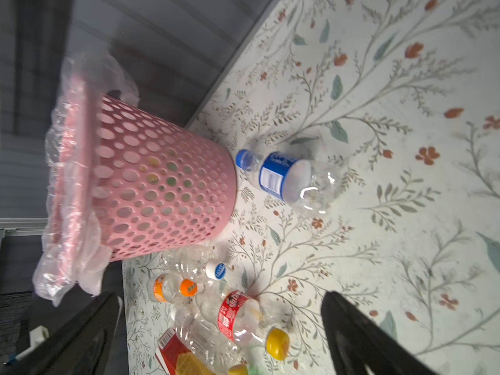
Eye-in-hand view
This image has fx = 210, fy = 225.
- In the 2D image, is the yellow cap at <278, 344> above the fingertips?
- No
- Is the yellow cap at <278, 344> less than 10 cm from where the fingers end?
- No
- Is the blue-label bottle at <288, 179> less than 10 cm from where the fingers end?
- No
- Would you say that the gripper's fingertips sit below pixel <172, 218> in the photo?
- Yes
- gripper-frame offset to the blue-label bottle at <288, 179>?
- 8.4 cm to the right; 2.2 cm down; 16.2 cm forward
